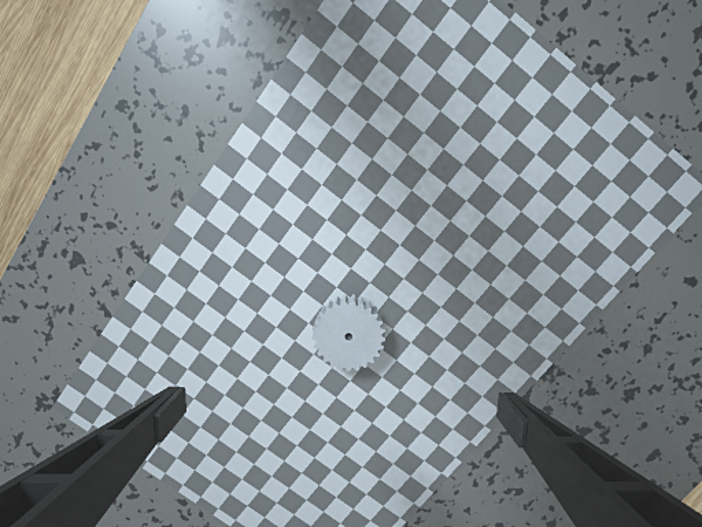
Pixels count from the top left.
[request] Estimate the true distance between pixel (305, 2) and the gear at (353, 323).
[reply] Approx. 20.9 cm
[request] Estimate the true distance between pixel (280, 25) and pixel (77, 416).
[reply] Approx. 32.4 cm
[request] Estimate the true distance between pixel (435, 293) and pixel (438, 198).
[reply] Approx. 6.6 cm
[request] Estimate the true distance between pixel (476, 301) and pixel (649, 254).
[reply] Approx. 12.1 cm
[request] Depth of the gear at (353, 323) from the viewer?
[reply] Approx. 22.7 cm
